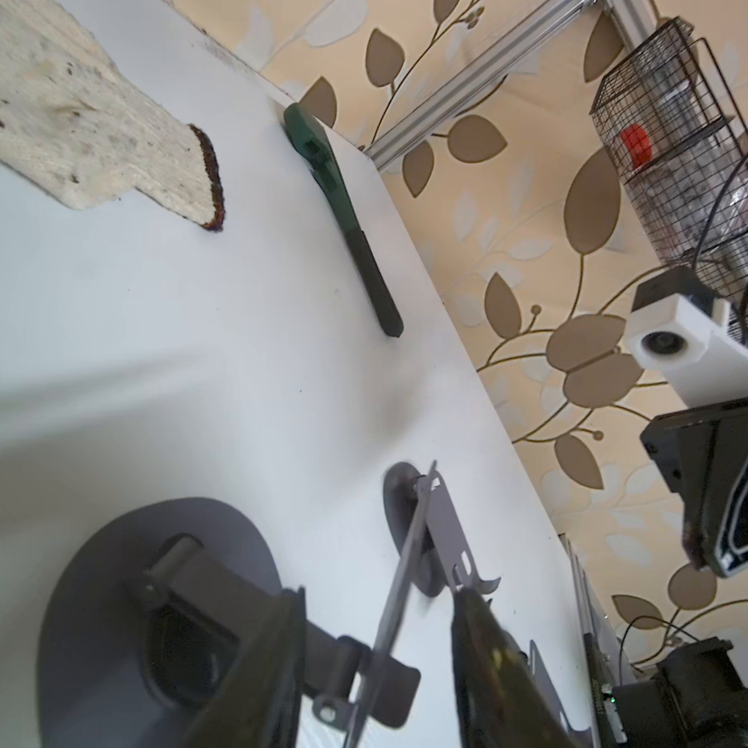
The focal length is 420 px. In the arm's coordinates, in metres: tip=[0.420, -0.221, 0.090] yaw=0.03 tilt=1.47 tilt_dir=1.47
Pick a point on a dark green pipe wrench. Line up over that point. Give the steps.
Dark green pipe wrench: pixel (304, 131)
Going straight down, the gripper lands at: (179, 689)
Gap right in the picture: about -0.072 m (as if seen from straight overhead; perspective puts the point's pixel right of the landing spot)
Gap up in the picture: about 0.390 m
Picture right, in the arm's axes = (cos(yaw), sin(yaw)) = (cos(0.03), sin(0.03)) = (1.000, 0.030)
Picture up, in the arm's axes = (-sin(yaw), cos(yaw)) = (-0.030, 1.000)
Move = gap right * picture right + gap up * picture up = -0.072 * (1.000, 0.030) + 0.390 * (-0.030, 1.000) = (-0.084, 0.388) m
Target = tip + move = (0.420, -0.221) + (-0.084, 0.388) = (0.336, 0.167) m
Distance to move = sqrt((-0.084)^2 + 0.388^2) = 0.397 m
Lined up to begin with (within 0.02 m)? 0.397 >= 0.02, so no
